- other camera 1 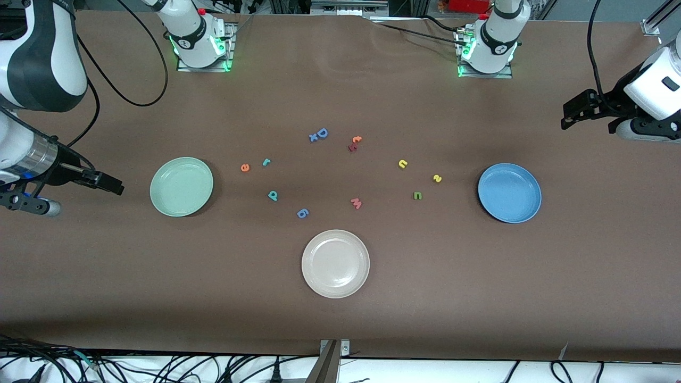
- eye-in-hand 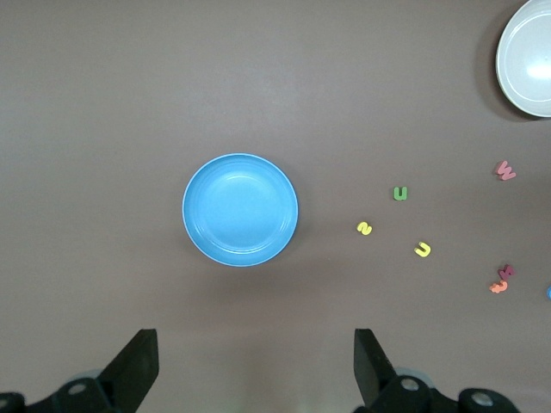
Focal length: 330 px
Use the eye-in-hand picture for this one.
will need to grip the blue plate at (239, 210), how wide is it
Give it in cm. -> 20.0
